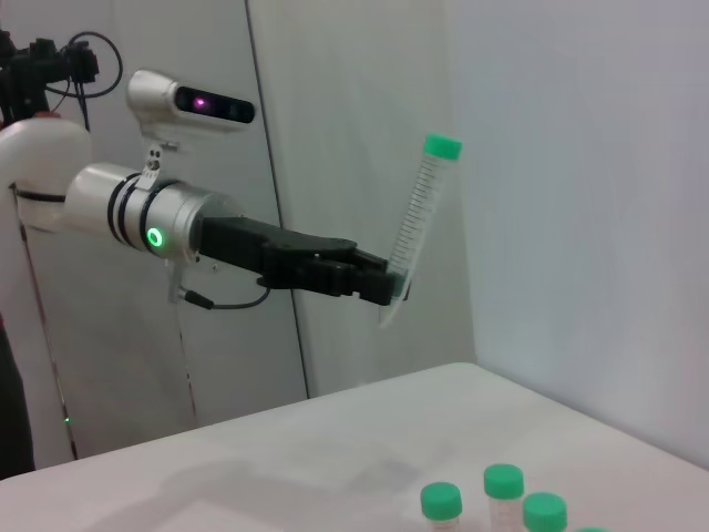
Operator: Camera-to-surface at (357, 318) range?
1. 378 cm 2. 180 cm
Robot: 2
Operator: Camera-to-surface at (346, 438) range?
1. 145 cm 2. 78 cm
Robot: 2
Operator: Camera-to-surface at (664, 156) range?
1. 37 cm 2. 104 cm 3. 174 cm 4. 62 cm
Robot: 4
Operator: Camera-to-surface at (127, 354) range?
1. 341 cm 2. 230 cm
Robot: 2
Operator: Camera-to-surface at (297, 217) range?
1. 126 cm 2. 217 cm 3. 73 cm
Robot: 2
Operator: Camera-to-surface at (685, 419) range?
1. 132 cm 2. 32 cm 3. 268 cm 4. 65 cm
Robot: 4
